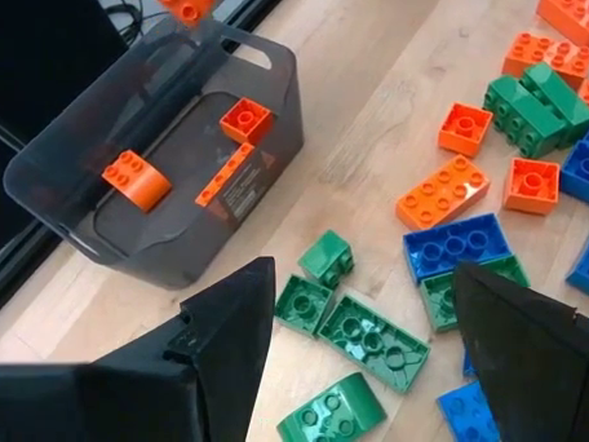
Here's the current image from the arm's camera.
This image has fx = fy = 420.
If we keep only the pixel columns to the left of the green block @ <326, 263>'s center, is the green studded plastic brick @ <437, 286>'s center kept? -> No.
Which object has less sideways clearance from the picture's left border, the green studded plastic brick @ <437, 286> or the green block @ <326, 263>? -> The green block.
